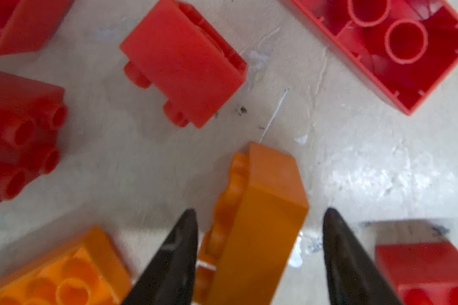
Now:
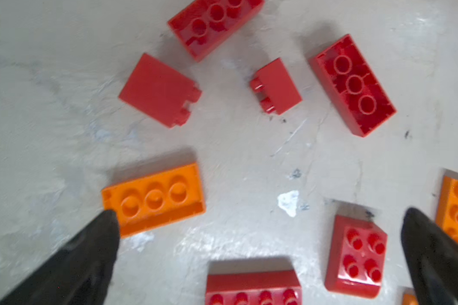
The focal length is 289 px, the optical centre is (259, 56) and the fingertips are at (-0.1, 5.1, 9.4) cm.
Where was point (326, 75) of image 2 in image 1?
[300, 0]
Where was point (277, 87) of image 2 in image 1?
[180, 74]
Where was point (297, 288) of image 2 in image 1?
out of view
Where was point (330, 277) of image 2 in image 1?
out of view
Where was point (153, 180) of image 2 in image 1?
[33, 279]
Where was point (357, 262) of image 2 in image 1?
out of view
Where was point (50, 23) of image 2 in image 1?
out of view
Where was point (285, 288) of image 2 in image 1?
out of view
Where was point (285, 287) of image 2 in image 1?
out of view
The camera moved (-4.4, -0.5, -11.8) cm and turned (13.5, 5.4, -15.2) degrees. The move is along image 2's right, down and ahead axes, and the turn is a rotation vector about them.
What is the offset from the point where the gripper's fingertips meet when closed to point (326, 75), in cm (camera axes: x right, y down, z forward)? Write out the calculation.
In image 1: (300, 0)
Lens distortion: small
Without the rotation = (300, 0) rotated by (-13.5, -5.4, 15.2) degrees = (276, 77)
Disparity in x = 276 - 326 = -50 px
Pixels from centre = 276 - 259 = 17 px
Depth = (focal length * move right - pixels from centre * move ahead) / disparity = (289 * (-4.4) - 17 * (-11.8)) / (-50) = (-1271.6 - (-200.6)) / (-50) = -1071 / (-50) = 21.4 cm
Right of the camera = (x - centre x) * depth / focal length = (326 - 259) * 21.4 / 289 = 5.0 cm
Down from the camera = (y - centre y) * depth / focal length = (75 - 56) * 21.4 / 289 = 1.4 cm
From the fingertips = (right, down, depth) - fingertips = (5.0, 1.4, 21.4) - (-0.1, 5.1, 9.4) = (5.1, -3.7, 12.0) cm
If I closed now, would that point be between the fingertips? no
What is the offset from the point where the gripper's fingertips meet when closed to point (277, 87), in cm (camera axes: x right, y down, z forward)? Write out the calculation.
In image 1: (180, 74)
Lens distortion: small
Without the rotation = (180, 74) rotated by (-13.5, -5.4, 15.2) degrees = (135, 119)
Disparity in x = 135 - 277 = -142 px
Pixels from centre = 135 - 259 = -124 px
Depth = (focal length * move right - pixels from centre * move ahead) / disparity = (289 * (-4.4) - (-124) * (-11.8)) / (-142) = (-1271.6 - 1463.2) / (-142) = -2734.8 / (-142) = 19.3 cm
Right of the camera = (x - centre x) * depth / focal length = (277 - 259) * 19.3 / 289 = 1.2 cm
Down from the camera = (y - centre y) * depth / focal length = (87 - 56) * 19.3 / 289 = 2.1 cm
From the fingertips = (right, down, depth) - fingertips = (1.2, 2.1, 19.3) - (-0.1, 5.1, 9.4) = (1.3, -3.0, 9.9) cm
If I closed now, would that point be between the fingertips? no
